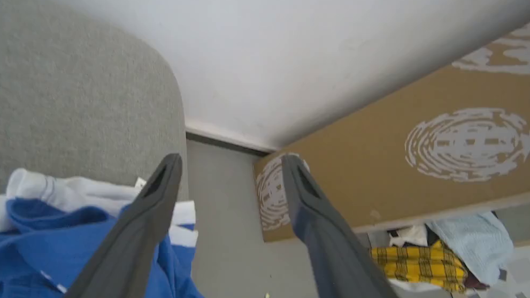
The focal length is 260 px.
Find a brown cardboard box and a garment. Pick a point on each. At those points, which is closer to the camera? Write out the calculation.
Brown cardboard box: pixel (458, 148), depth ≈ 41.8 cm
Garment: pixel (53, 213), depth ≈ 14.8 cm
Depths: 14.8 < 41.8
Answer: garment
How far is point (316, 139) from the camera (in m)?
0.63
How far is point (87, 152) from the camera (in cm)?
22.4
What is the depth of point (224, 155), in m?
0.76
